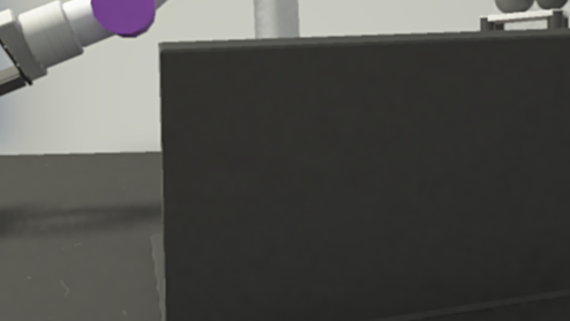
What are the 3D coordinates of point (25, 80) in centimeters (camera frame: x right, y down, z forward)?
(-33.6, -10.3, 64.9)

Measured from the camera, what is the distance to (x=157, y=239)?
529mm

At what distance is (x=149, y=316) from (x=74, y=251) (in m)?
0.187

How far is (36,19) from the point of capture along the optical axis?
0.586m

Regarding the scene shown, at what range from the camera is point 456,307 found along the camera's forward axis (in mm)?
388

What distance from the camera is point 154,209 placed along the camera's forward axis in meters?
0.690

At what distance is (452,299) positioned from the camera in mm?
379

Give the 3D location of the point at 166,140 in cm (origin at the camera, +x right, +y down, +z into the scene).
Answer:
(-5.1, -0.9, 22.3)

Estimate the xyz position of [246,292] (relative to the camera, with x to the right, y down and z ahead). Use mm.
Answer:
(-23, 76, 312)

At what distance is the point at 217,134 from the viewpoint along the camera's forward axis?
0.750 feet

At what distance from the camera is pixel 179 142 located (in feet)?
0.741

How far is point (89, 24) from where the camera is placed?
60.6 centimetres

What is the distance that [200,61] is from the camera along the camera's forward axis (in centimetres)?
20.2
